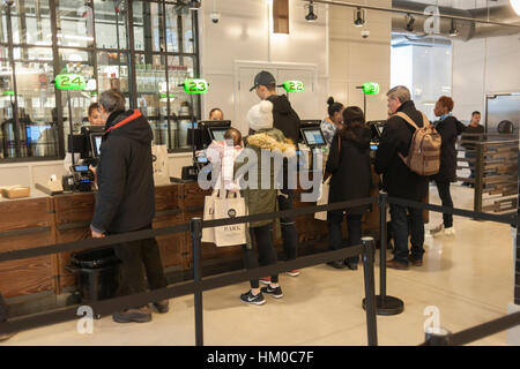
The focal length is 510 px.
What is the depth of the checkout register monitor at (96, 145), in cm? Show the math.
Edges: (96, 134), (95, 157)
Real size ≈ 19.2 cm
Apparent size = √((96 - 95)² + (157 - 134)²) = 23 px
Distance from the camera = focal length · real size / apparent size = 510 · 19.2 / 23 = 425.7 cm
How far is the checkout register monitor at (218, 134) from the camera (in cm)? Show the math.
Edges: (208, 129), (228, 129)
Real size ≈ 20.0 cm
Apparent size = 228 - 208 = 20 px
Distance from the camera = focal length · real size / apparent size = 510 · 20.0 / 20 = 510.0 cm
